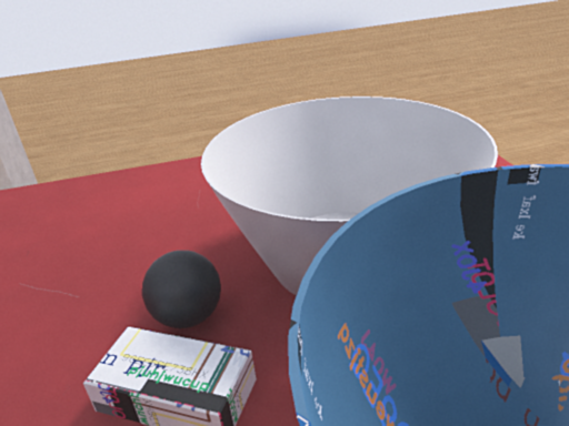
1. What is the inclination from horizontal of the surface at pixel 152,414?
90 deg
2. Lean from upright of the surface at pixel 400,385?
32 deg
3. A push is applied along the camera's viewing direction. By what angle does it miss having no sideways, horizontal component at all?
59 deg
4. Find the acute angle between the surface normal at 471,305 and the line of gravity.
60 deg
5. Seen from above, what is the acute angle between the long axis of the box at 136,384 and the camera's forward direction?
69 deg
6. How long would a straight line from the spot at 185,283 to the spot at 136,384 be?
51 millimetres
